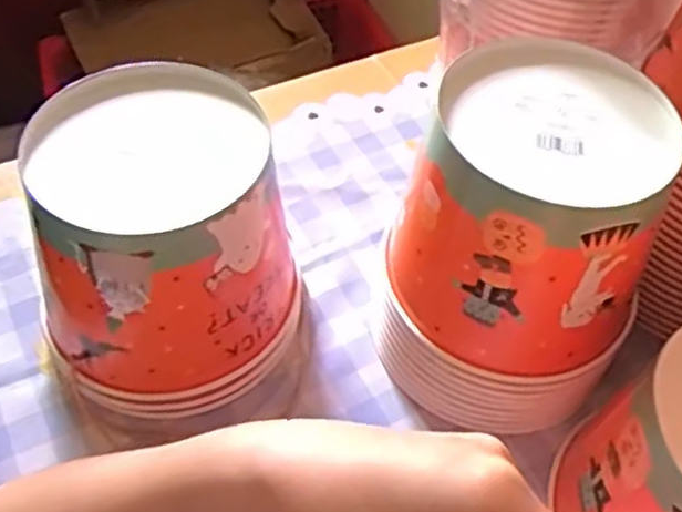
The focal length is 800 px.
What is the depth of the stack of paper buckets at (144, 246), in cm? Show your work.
Opposite edges: (160, 62), (160, 433)
Real size ≈ 22.3 cm
Apparent size = 433 - 62 = 371 px
Depth = focal length × real size / apparent size = 800 × 22.3 / 371 = 48.1 cm
